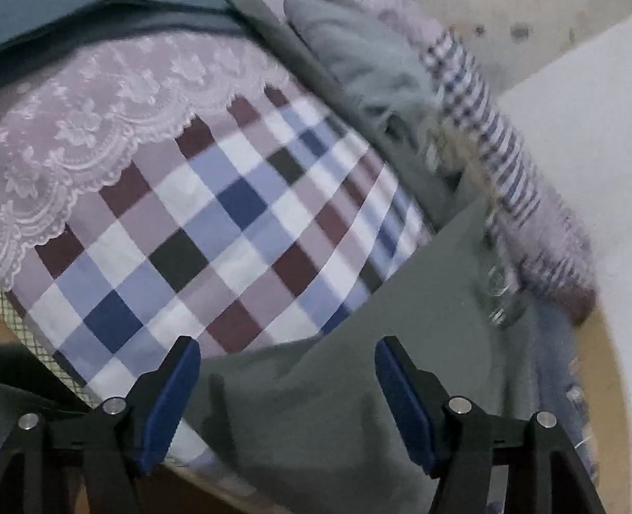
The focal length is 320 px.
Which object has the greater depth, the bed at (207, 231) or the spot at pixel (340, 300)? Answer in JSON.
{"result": "spot at pixel (340, 300)"}
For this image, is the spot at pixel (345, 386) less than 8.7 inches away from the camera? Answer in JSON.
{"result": true}
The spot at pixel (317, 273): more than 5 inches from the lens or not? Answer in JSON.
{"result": true}
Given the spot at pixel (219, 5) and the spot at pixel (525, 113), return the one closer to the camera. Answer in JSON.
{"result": "spot at pixel (219, 5)"}
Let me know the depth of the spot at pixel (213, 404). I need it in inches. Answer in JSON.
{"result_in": 5.7}
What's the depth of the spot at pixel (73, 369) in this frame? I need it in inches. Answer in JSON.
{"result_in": 4.8}
